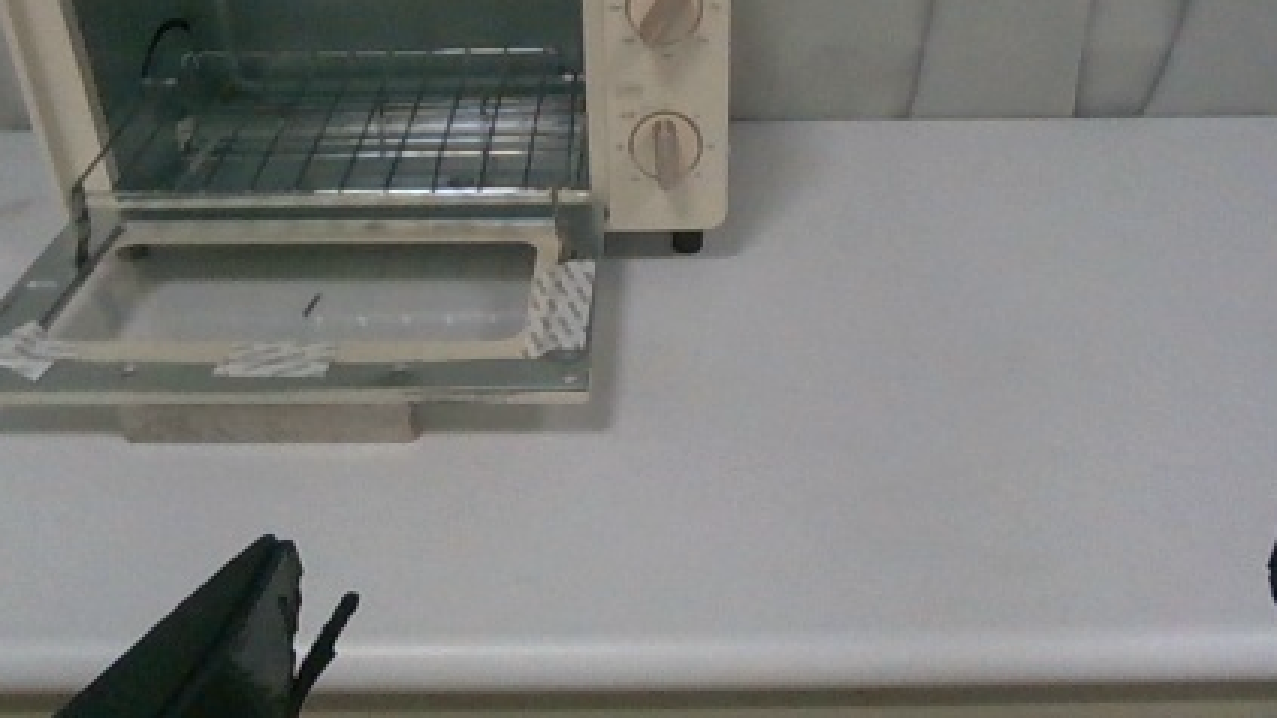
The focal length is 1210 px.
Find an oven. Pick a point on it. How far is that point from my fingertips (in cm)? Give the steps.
Where the fingertips would meet: pixel (736, 543), depth ≈ 10.0 cm
Oven: pixel (354, 76), depth ≈ 75.7 cm
Ahead = object depth - fingertip depth = 75.7 - 10.0 = 65.7 cm
Right of the fingertips ≈ -18.9 cm
Down from the fingertips ≈ -14.7 cm
Total distance = sqrt(ahead^2 + right^2 + down^2) = sqrt(65.7^2 + (-18.9)^2 + (-14.7)^2) = 69.9 cm
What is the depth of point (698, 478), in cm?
51.9
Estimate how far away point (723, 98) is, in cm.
60.3
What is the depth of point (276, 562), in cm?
9.4
